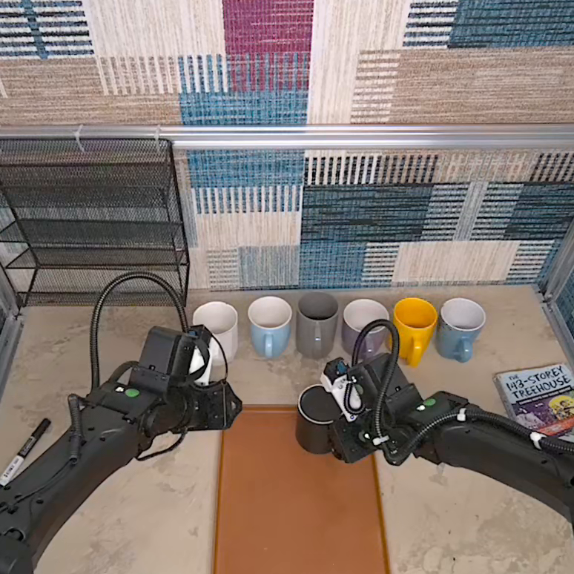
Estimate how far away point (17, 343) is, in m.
1.171
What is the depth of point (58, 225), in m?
1.128
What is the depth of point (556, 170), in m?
1.056
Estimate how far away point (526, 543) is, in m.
0.883
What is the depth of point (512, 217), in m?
1.144
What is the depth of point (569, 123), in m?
0.974
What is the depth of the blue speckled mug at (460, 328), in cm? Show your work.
Edge pixels: (452, 358), (467, 297)
Physical size ≈ 11.9 cm
Size in the image = √((467 − 452)² + (358 − 297)²) = 63 px
Focal length ≈ 560 px
Distance from the camera = focal length × physical size / size in the image = 560 × 11.9 / 63 = 105.8 cm
